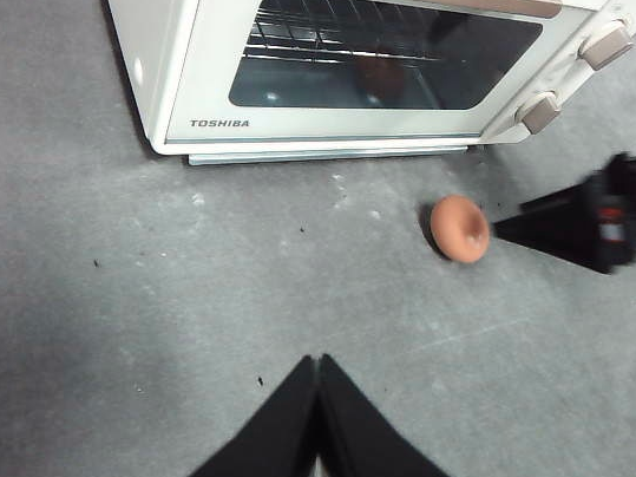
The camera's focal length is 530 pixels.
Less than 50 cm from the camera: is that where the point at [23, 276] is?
Yes.
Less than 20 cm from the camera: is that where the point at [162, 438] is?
No.
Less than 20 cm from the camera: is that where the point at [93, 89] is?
No.
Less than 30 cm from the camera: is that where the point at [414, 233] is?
No.
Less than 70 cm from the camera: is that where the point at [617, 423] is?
Yes.
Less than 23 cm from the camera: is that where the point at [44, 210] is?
No.
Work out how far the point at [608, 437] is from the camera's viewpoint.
About 41.9 cm.
